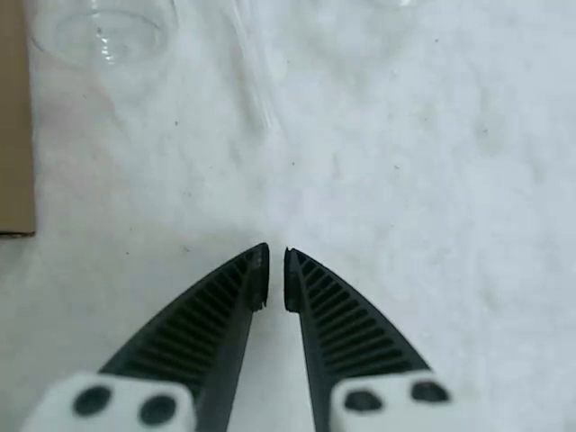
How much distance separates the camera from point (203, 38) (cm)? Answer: 19.3cm
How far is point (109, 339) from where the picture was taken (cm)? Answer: 16.8cm
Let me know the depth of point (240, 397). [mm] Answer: 181mm
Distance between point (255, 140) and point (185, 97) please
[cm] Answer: 3.8cm
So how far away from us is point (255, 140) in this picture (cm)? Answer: 19.4cm
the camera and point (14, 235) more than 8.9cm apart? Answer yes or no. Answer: yes
